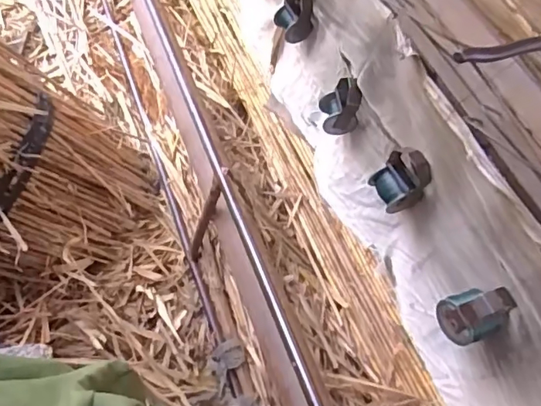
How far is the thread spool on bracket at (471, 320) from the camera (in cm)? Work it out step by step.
Edges: (440, 328), (513, 298)
Actual size ≈ 8.1 cm
Size in the image = √((513 − 440)² + (328 − 298)²) = 79 px
Focal length ≈ 500 px
Distance from the camera = focal length × actual size / size in the image = 500 × 8.1 / 79 = 51.3 cm
